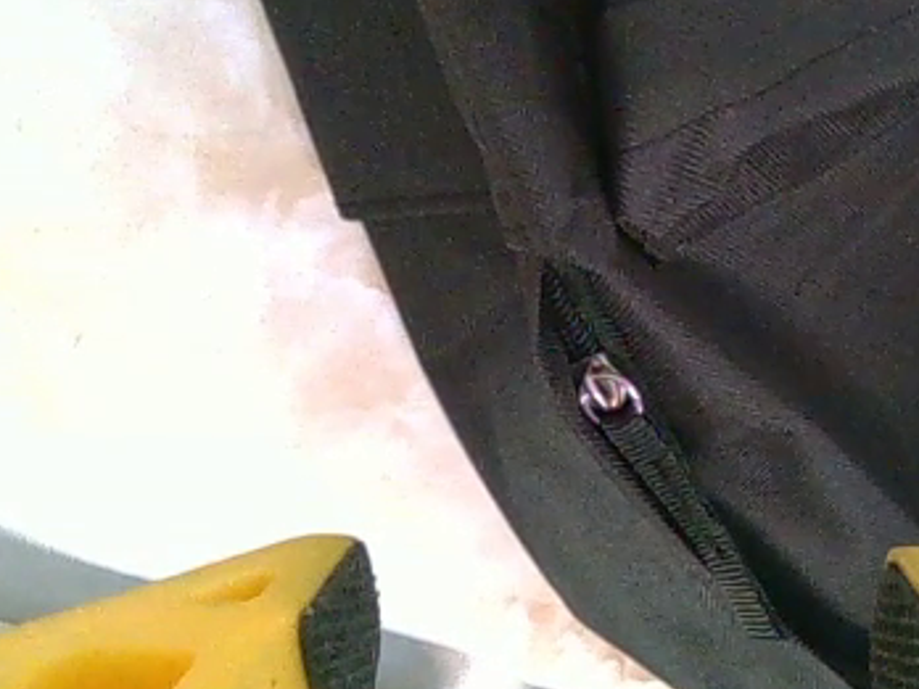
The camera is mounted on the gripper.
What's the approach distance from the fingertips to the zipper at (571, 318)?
about 0.088 meters

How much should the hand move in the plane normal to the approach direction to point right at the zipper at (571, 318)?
left: 0.009 meters / down: 0.025 meters

